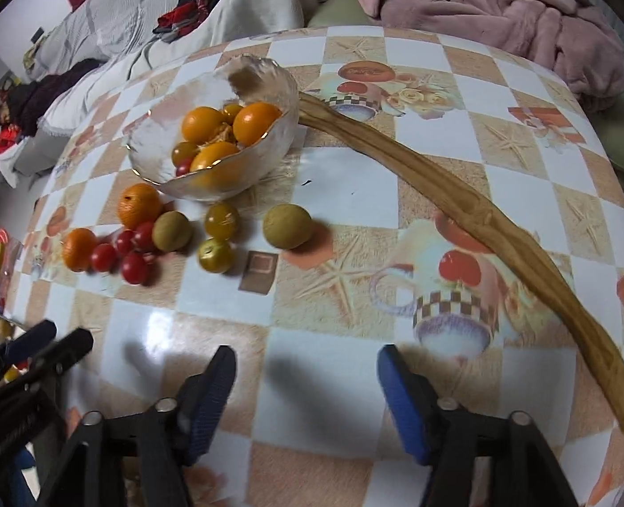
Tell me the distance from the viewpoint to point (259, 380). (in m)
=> 0.131m
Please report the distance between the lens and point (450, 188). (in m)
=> 0.147m
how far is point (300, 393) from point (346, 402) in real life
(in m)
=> 0.024m
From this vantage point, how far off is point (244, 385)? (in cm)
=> 13.1cm
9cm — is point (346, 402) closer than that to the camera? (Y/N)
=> N
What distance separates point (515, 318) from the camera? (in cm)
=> 12.1cm
